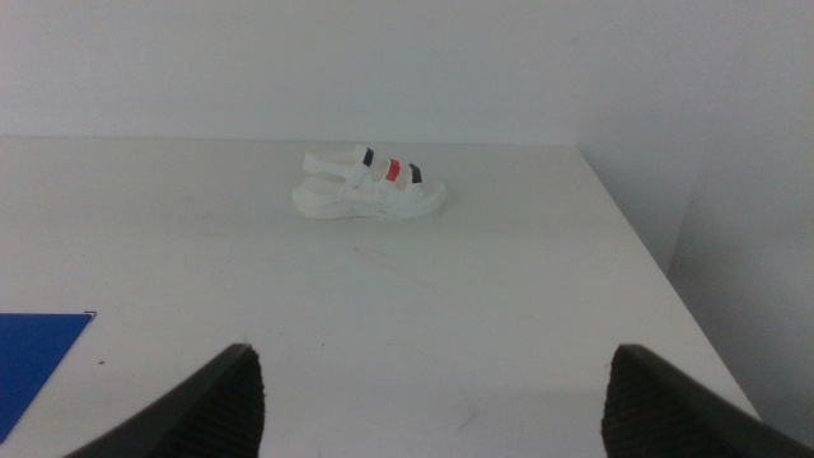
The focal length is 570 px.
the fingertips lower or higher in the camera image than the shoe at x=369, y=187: lower
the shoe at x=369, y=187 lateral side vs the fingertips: left
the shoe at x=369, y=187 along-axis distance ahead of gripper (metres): 0.355
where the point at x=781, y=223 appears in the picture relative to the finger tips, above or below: above
